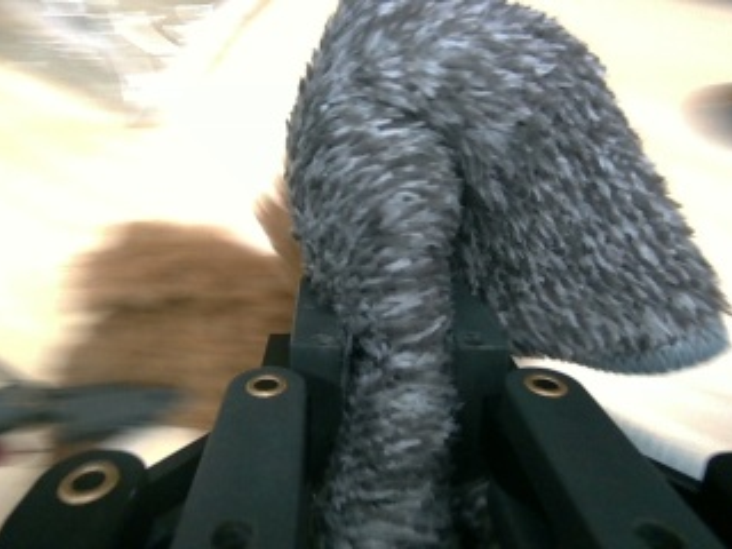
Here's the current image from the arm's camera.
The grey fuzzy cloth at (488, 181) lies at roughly 9.3 centimetres from the camera.
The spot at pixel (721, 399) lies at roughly 21.3 centimetres from the camera.
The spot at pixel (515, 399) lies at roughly 7.1 centimetres from the camera.
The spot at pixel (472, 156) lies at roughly 9.0 centimetres from the camera.
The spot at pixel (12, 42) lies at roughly 34.7 centimetres from the camera.
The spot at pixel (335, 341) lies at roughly 7.9 centimetres from the camera.
